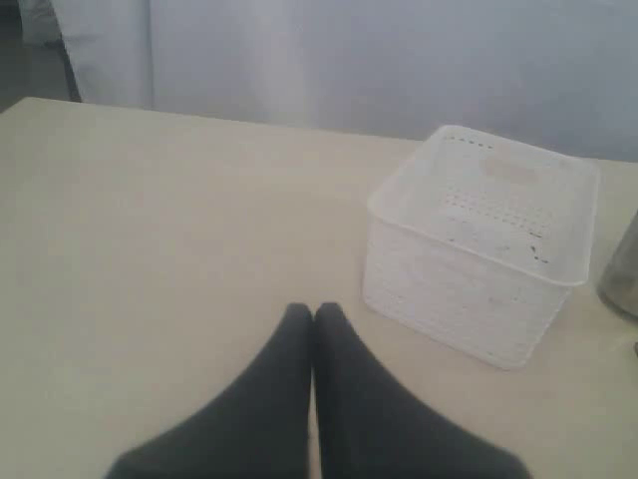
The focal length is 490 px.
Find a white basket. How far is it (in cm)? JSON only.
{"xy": [481, 240], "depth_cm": 47.6}
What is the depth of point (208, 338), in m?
0.344
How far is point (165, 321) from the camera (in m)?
0.352
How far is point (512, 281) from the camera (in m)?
0.294
